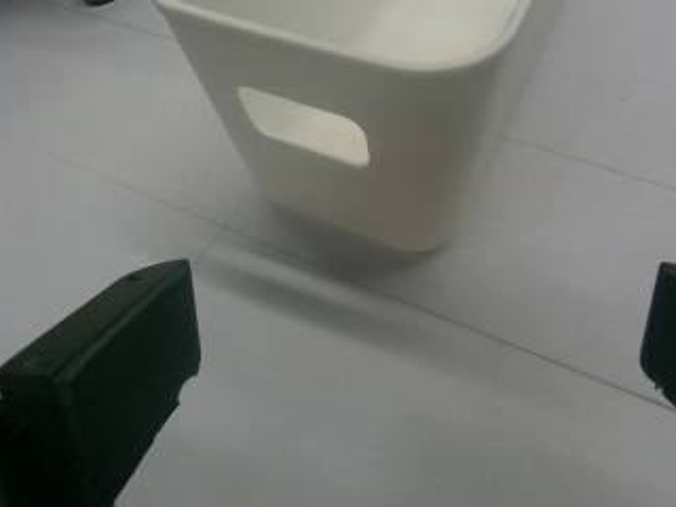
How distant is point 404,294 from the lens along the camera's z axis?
0.174 metres

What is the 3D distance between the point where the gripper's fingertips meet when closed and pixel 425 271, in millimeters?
68

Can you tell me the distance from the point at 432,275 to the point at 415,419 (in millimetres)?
54

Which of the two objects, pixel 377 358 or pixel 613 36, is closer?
pixel 377 358

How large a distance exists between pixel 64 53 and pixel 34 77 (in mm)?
21

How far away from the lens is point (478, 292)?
0.560ft

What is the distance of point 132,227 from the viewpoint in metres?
0.204

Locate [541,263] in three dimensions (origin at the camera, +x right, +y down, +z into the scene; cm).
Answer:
(8.0, 0.4, 17.3)

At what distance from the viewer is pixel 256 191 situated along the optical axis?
206 millimetres

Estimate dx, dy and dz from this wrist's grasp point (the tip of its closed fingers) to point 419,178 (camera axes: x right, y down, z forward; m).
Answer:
(0.005, -0.028, 0.018)

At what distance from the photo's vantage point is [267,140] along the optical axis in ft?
0.492

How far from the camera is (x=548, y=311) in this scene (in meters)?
0.164

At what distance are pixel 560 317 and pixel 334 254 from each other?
0.292 ft

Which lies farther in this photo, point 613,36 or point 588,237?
point 613,36

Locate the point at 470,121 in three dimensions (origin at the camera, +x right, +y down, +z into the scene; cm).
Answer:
(3.3, -3.3, 11.2)

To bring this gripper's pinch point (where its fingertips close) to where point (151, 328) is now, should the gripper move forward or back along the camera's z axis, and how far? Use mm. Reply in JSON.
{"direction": "back", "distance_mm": 36}

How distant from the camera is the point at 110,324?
0.221ft

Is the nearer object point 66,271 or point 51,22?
point 66,271

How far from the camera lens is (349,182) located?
0.483 ft

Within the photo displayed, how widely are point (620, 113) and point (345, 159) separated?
0.151 m

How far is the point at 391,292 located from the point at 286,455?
0.221 ft

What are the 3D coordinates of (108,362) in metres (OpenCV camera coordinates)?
(-0.031, 0.015, 0.065)

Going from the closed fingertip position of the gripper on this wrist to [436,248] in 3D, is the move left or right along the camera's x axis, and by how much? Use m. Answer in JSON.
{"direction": "right", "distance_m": 0.021}

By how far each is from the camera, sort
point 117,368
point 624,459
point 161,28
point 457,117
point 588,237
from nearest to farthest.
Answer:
point 117,368
point 457,117
point 624,459
point 588,237
point 161,28

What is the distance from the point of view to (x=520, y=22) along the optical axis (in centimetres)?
9.8

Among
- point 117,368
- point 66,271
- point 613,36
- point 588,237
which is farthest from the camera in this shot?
point 613,36

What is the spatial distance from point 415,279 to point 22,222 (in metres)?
0.173
